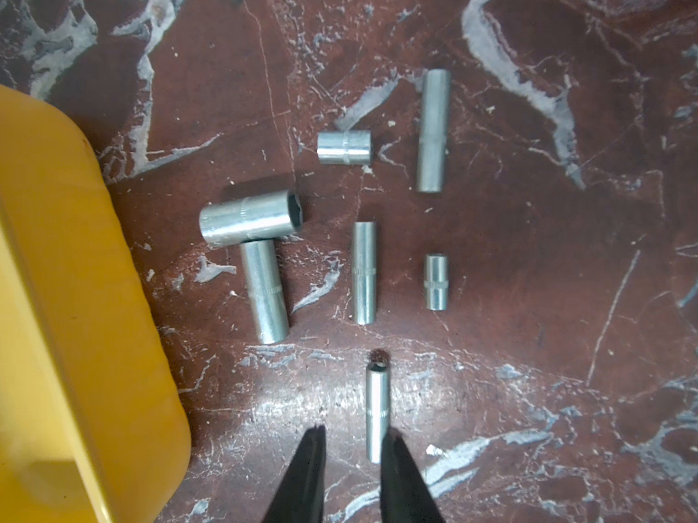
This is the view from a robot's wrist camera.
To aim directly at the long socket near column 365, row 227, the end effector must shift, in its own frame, up.
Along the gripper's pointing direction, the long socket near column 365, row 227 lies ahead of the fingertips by 7.6 cm.
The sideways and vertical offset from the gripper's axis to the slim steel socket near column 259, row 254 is 4.5 cm to the left and 2.3 cm up.
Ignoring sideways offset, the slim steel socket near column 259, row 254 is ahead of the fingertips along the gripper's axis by 7.7 cm.
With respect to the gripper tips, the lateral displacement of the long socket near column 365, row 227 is 0.6 cm to the right.
